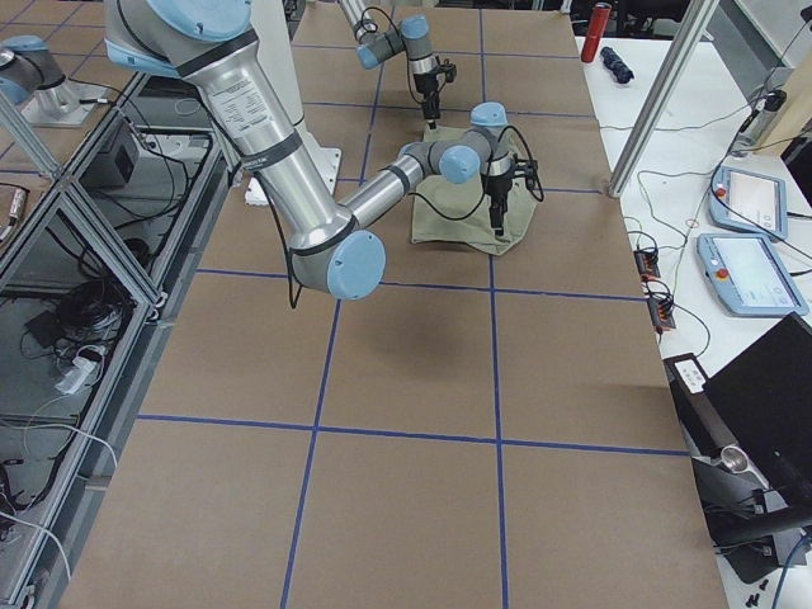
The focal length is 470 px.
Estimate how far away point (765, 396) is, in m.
0.871
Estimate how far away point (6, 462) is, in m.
1.698
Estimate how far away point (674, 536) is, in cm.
90.5
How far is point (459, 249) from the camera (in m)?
1.319
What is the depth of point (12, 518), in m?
1.537
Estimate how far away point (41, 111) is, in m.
1.705
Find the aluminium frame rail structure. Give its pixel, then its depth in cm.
(95, 246), 176.1 cm
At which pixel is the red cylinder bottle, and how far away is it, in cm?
(599, 20), 195.2 cm
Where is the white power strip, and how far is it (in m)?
(74, 378), 1.857 m
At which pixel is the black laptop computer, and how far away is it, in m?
(759, 404), 0.890 m
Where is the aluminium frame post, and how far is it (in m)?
(697, 22), 1.017 m
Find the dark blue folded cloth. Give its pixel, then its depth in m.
(617, 65), 2.026 m
